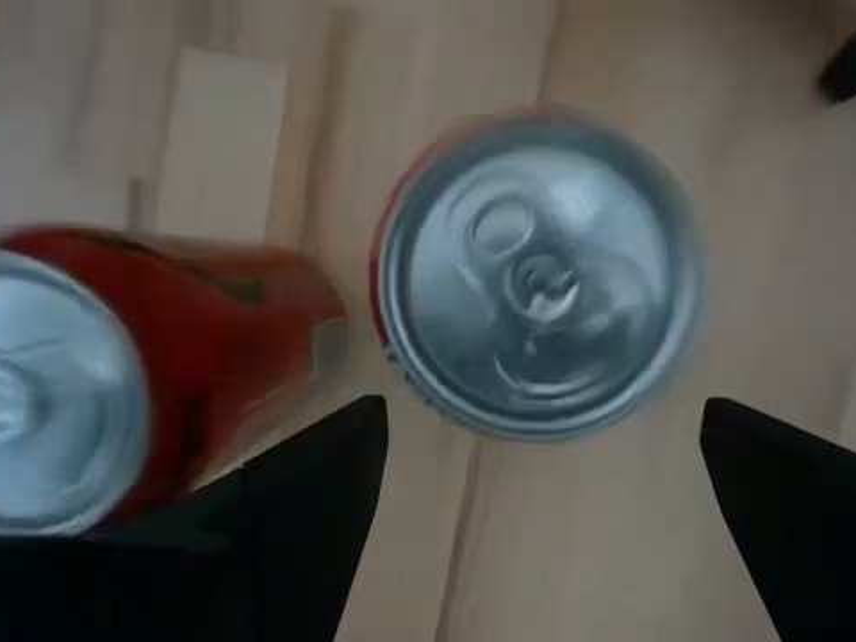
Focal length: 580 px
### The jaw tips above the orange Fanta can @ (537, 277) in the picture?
no

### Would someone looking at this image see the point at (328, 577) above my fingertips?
no

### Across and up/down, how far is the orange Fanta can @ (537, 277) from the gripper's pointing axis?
left 0.3cm and up 2.8cm

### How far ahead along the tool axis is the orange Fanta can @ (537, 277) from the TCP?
0.5cm

